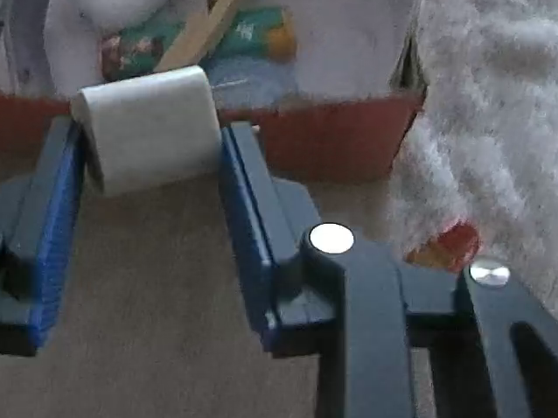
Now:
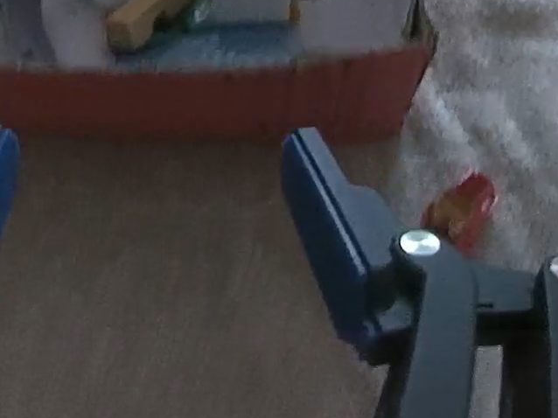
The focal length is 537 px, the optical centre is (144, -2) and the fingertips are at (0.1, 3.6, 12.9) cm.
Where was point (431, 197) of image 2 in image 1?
[414, 244]
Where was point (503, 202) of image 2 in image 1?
[487, 253]
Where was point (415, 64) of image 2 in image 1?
[404, 107]
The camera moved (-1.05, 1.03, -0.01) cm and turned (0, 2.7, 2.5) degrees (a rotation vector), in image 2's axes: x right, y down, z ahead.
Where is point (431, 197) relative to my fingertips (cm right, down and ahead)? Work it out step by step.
In image 1: (414, 244)
Lens distortion: large, but it has little effect on this depth
Without the rotation = (414, 244) rotated by (0, -2.7, -2.5) degrees = (393, 227)
Disparity in x = 393 - 431 = -38 px
Pixels from centre = 393 - 144 = 249 px
Depth = (focal length * move right - pixels from centre * move ahead) / disparity = (537 * (-1.05) - 249 * (-0.01)) / (-38) = (-563.85 - (-2.49)) / (-38) = -561.36 / (-38) = 14.8 cm
Right of the camera ≈ 9.4 cm
Down from the camera ≈ 6.5 cm
Offset = (right, down, depth) - fingertips = (9.4, 6.5, 14.8) - (0.1, 3.6, 12.9) = (9.3, 2.9, 1.9) cm
Between the fingers? no
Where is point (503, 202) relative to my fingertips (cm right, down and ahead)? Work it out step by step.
In image 1: (487, 253)
Lens distortion: large, but it has little effect on this depth
Without the rotation = (487, 253) rotated by (0, -2.7, -2.5) degrees = (463, 231)
Disparity in x = 463 - 503 = -40 px
Pixels from centre = 463 - 144 = 319 px
Depth = (focal length * move right - pixels from centre * move ahead) / disparity = (537 * (-1.05) - 319 * (-0.01)) / (-40) = (-563.85 - (-3.19)) / (-40) = -560.66 / (-40) = 14.0 cm
Right of the camera ≈ 12.0 cm
Down from the camera ≈ 6.8 cm
Offset = (right, down, depth) - fingertips = (12.0, 6.8, 14.0) - (0.1, 3.6, 12.9) = (11.9, 3.2, 1.1) cm
Between the fingers? no
